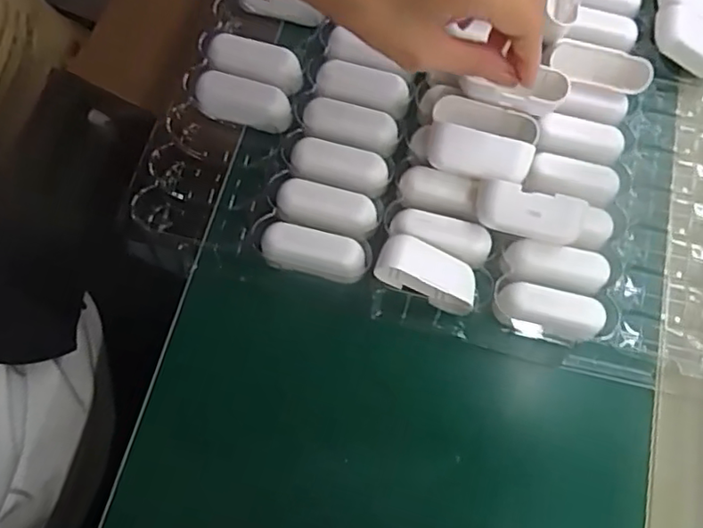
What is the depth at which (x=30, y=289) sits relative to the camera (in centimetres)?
47.7

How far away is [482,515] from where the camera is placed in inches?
13.69

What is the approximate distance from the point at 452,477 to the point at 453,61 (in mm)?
237

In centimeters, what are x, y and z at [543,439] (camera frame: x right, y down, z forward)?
(11.9, 10.9, 36.1)

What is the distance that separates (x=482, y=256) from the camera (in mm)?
359

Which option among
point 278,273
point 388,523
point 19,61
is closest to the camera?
point 388,523

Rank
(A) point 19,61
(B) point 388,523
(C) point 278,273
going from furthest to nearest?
1. (A) point 19,61
2. (C) point 278,273
3. (B) point 388,523

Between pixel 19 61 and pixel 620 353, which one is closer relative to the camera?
pixel 620 353

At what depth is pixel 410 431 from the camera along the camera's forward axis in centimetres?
35.5

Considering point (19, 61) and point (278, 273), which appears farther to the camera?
point (19, 61)

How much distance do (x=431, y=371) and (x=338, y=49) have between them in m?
0.23

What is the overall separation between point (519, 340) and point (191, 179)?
23.8cm

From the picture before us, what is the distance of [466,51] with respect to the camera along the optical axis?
0.998 ft

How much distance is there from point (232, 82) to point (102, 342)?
0.779 feet

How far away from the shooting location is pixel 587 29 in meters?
0.41

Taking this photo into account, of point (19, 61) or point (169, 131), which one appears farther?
point (19, 61)

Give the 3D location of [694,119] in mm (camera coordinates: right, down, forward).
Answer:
(249, -104, 417)

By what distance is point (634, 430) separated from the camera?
0.36 metres

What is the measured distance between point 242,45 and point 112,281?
227 mm

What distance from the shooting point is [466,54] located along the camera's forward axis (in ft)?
1.00

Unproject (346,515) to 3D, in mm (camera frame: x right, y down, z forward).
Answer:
(-3, 147, 344)

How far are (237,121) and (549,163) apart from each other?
21.0 cm

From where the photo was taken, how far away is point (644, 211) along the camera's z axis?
1.273 feet
